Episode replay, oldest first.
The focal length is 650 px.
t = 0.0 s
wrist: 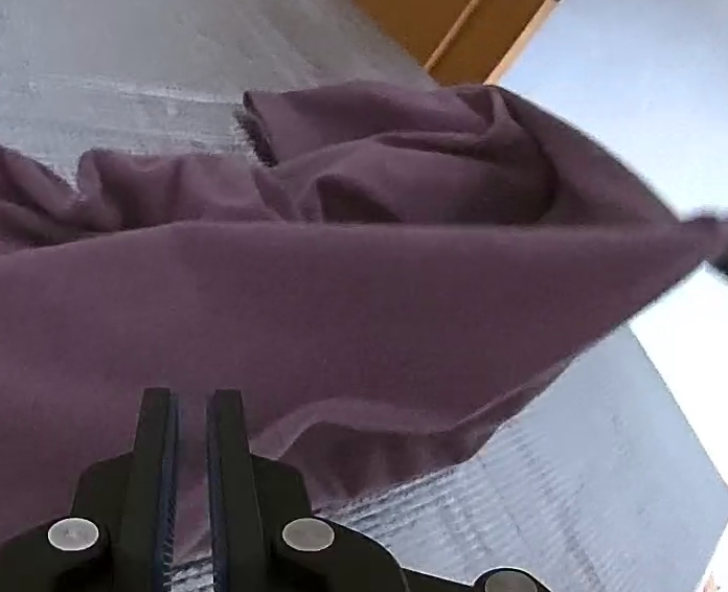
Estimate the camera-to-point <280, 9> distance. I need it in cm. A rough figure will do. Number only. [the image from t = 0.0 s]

55

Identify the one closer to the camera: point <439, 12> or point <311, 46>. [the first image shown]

point <311, 46>

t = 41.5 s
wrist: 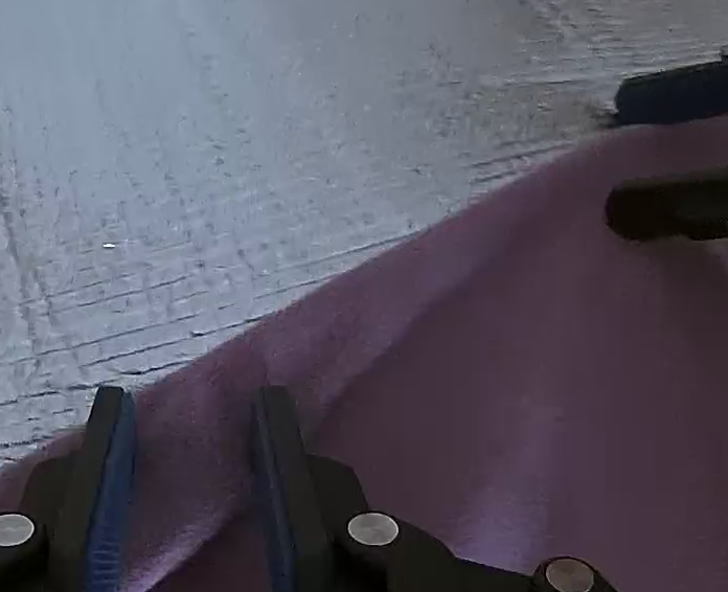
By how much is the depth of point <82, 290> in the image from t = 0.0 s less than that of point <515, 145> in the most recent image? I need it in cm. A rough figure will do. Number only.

4

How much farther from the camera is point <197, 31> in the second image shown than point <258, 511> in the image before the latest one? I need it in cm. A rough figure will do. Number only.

12

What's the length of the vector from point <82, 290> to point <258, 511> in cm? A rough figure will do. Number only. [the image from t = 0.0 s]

10

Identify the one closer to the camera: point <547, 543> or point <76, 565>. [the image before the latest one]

point <76, 565>

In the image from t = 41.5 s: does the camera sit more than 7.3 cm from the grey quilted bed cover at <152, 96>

yes

